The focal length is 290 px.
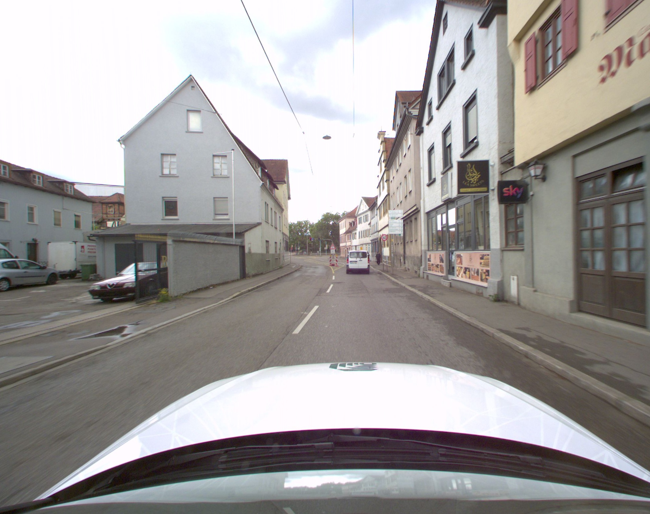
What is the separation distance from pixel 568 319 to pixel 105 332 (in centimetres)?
985

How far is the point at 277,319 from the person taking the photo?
7218 millimetres

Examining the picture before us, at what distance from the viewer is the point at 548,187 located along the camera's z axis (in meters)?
5.91

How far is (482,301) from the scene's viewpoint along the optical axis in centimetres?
807

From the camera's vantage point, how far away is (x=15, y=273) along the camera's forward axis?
15170mm

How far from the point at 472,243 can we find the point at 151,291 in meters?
11.8

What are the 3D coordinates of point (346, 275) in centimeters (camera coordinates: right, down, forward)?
(162, 137, 2116)

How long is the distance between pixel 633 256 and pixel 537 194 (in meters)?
2.48

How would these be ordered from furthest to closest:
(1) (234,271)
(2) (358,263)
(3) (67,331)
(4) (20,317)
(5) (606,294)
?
(2) (358,263), (1) (234,271), (4) (20,317), (3) (67,331), (5) (606,294)

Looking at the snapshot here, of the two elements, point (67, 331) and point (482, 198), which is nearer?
point (67, 331)

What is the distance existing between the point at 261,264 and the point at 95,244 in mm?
10106

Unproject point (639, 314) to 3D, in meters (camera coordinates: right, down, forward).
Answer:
(4.87, 0.88, 4.08)

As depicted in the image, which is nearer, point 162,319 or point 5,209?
point 162,319

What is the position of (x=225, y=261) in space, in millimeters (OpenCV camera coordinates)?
(-5264, 222, 15958)

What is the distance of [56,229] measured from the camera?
26975mm

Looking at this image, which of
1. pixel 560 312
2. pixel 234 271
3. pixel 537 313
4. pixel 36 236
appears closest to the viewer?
pixel 560 312

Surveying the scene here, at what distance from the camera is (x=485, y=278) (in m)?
8.92

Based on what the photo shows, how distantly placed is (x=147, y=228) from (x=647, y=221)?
2454 centimetres

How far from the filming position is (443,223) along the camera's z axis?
1343 cm

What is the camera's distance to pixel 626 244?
427cm

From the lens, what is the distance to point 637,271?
4097 millimetres

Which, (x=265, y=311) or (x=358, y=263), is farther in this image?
(x=358, y=263)

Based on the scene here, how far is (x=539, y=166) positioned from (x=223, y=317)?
8.43m
